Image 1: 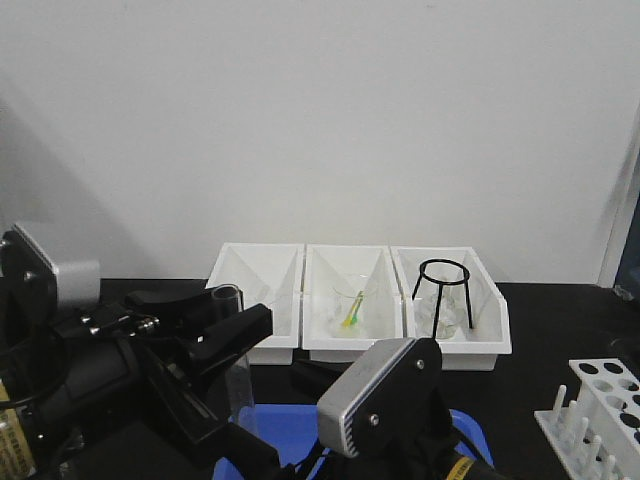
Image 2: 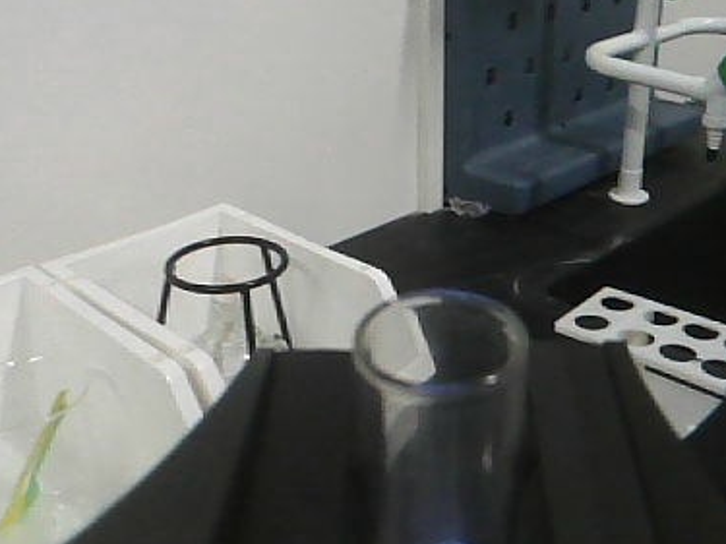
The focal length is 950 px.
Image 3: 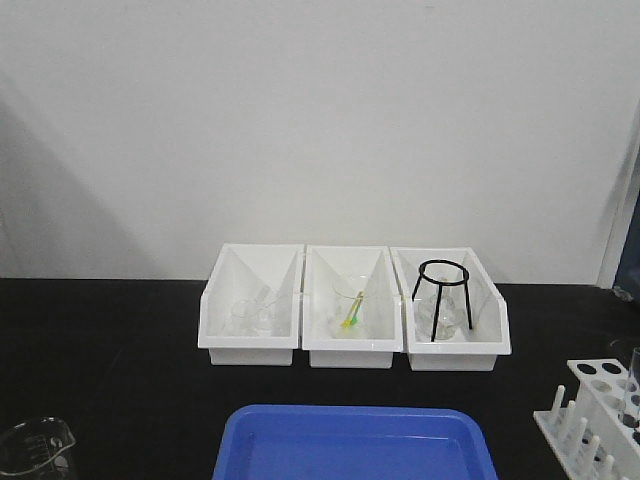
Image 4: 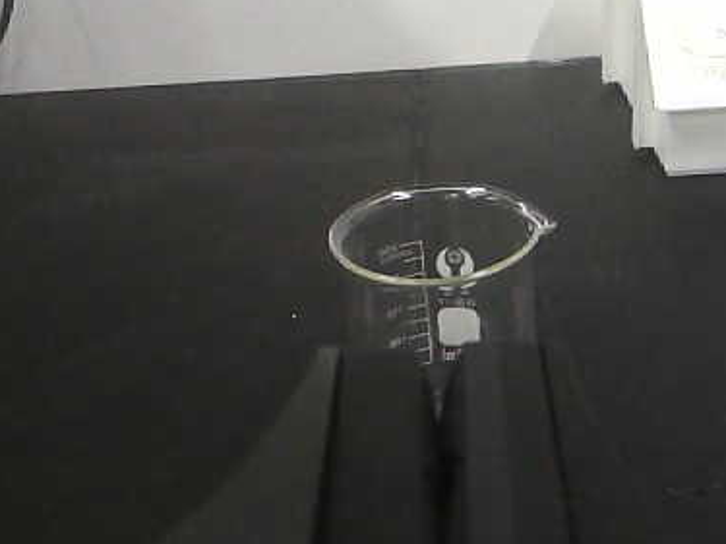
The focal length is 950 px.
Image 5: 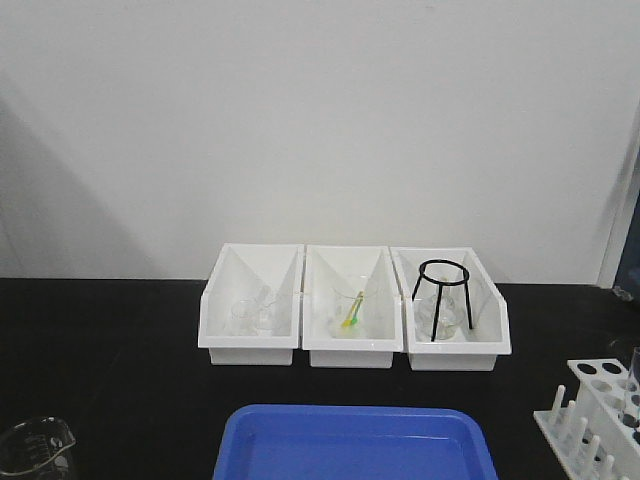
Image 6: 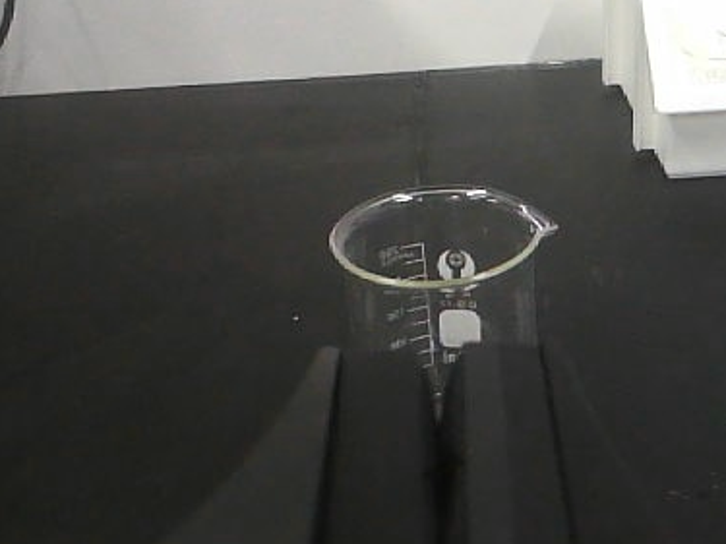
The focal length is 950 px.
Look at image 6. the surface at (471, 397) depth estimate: 10.1 cm.
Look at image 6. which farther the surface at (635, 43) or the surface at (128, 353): The surface at (635, 43).
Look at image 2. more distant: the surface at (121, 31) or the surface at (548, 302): The surface at (548, 302).
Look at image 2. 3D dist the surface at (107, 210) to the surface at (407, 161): 34.7 cm.
